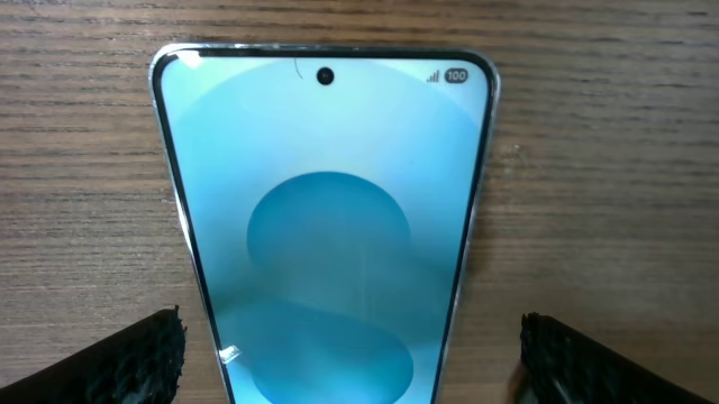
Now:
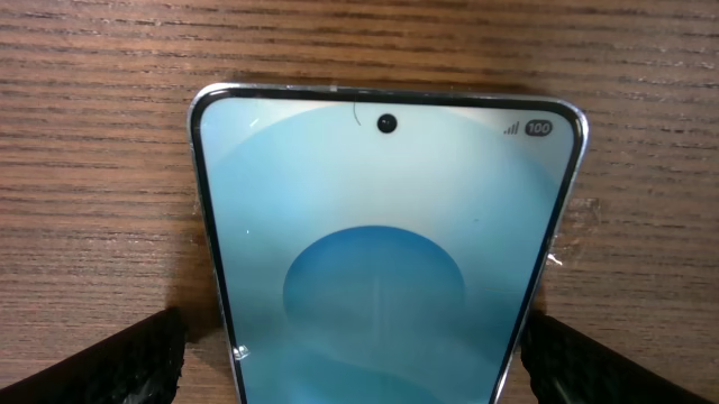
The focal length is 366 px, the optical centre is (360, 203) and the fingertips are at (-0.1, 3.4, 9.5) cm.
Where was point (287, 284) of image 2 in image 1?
[250, 231]
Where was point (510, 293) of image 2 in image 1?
[452, 232]
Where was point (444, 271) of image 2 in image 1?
[389, 211]
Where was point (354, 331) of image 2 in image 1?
[314, 273]
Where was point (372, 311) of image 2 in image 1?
[329, 251]
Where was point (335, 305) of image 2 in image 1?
[295, 249]
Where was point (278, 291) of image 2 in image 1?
[242, 238]
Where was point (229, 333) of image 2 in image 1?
[203, 291]
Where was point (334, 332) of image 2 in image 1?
[296, 275]
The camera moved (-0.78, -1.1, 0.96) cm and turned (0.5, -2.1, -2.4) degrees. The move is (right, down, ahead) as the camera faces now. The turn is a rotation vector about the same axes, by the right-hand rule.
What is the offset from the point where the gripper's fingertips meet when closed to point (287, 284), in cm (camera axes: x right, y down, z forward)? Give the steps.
In image 1: (250, 231)
Lens distortion: small
Without the rotation = (250, 231) rotated by (-0.5, 2.1, 2.4) degrees = (263, 230)
Parallax in y = 230 − 284 = -54 px
Pixels from centre = 230 − 203 = 27 px
Depth = (focal length × move down − pixels from centre × move ahead) / parallax = (366 × (-1.1) − 27 × 0.96) / (-54) = (-402.6 − 25.92) / (-54) = -428.52 / (-54) = 7.9 cm
Right of the camera = (x − centre x) × depth / focal length = (287 − 360) × 7.9 / 366 = -1.6 cm
Down from the camera = (y − centre y) × depth / focal length = (284 − 203) × 7.9 / 366 = 1.7 cm
From the fingertips = (right, down, depth) − fingertips = (-1.6, 1.7, 7.9) − (-0.1, 3.4, 9.5) = (-1.5, -1.7, -1.6) cm
Between the fingers? no
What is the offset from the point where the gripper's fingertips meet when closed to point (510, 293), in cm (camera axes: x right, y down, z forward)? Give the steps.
In image 1: (452, 232)
Lens distortion: small
Without the rotation = (452, 232) rotated by (-0.5, 2.1, 2.4) degrees = (465, 240)
Parallax in y = 240 − 293 = -53 px
Pixels from centre = 240 − 203 = 37 px
Depth = (focal length × move down − pixels from centre × move ahead) / parallax = (366 × (-1.1) − 37 × 0.96) / (-53) = (-402.6 − 35.52) / (-53) = -438.12 / (-53) = 8.3 cm
Right of the camera = (x − centre x) × depth / focal length = (510 − 360) × 8.3 / 366 = 3.4 cm
Down from the camera = (y − centre y) × depth / focal length = (293 − 203) × 8.3 / 366 = 2.0 cm
From the fingertips = (right, down, depth) − fingertips = (3.4, 2.0, 8.3) − (-0.1, 3.4, 9.5) = (3.5, -1.4, -1.2) cm
Between the fingers? maybe
